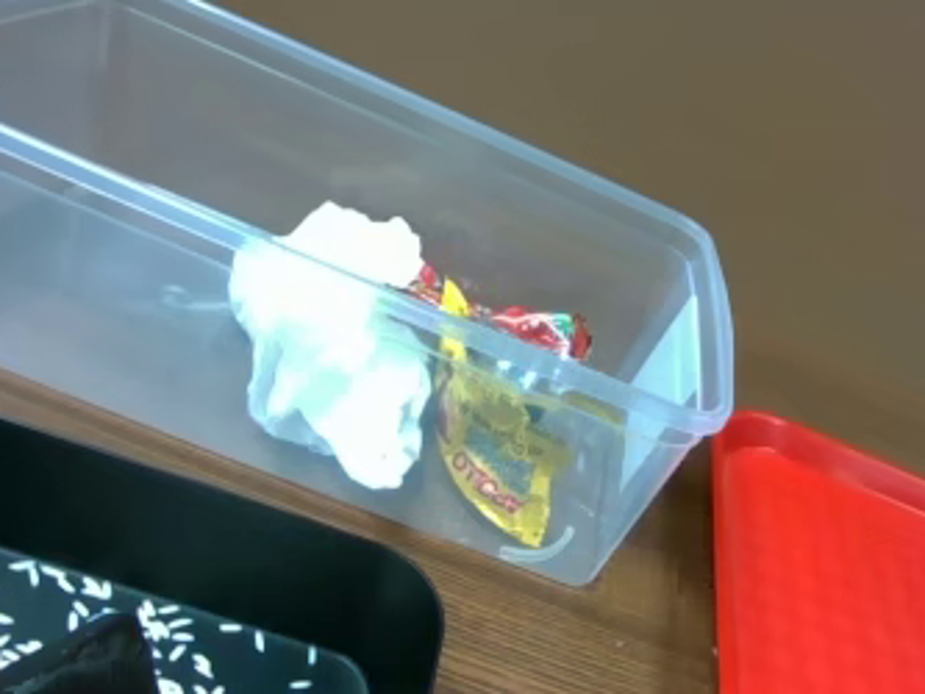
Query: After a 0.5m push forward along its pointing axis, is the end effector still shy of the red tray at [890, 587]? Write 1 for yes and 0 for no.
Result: 0
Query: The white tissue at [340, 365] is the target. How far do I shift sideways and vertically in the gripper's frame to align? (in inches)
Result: 3.4in left / 2.6in down.
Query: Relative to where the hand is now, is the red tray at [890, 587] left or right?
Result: Right.
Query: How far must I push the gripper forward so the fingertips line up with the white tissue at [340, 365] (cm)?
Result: 19.5cm.
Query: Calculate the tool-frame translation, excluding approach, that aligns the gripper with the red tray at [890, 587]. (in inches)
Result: 5.5in right / 8.8in down.
